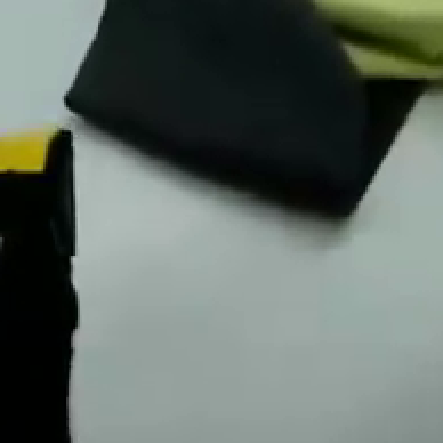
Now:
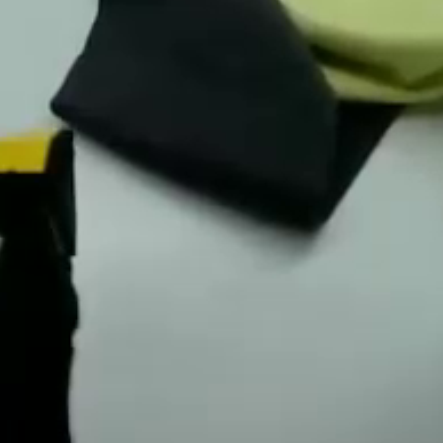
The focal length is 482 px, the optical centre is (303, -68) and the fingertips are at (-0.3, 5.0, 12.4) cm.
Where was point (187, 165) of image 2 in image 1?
[206, 155]
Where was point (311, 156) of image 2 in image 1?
[335, 138]
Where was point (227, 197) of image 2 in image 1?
[248, 186]
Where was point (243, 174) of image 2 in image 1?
[266, 161]
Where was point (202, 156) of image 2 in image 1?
[222, 144]
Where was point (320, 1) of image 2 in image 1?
out of view
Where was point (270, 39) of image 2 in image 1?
[287, 19]
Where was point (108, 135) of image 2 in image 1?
[124, 127]
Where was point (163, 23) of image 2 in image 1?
[176, 7]
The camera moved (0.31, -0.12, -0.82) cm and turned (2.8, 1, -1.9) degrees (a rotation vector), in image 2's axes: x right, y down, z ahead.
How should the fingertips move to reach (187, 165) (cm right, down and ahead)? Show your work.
Match in image 1: (206, 155)
Lens distortion: too large to triangulate
Estimated depth ≈ 16.4 cm
Right of the camera ≈ -4.4 cm
Down from the camera ≈ 8.9 cm
Offset = (right, down, depth) - fingertips = (-4.4, 8.9, 16.4) - (-0.3, 5.0, 12.4) = (-4.1, 3.9, 4.0) cm
Between the fingers? no
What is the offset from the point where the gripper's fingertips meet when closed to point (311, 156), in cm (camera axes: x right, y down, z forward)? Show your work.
Match in image 1: (335, 138)
Lens distortion: too large to triangulate
Estimated depth ≈ 16.6 cm
Right of the camera ≈ 0.3 cm
Down from the camera ≈ 8.4 cm
Offset = (right, down, depth) - fingertips = (0.3, 8.4, 16.6) - (-0.3, 5.0, 12.4) = (0.6, 3.4, 4.2) cm
Between the fingers? no
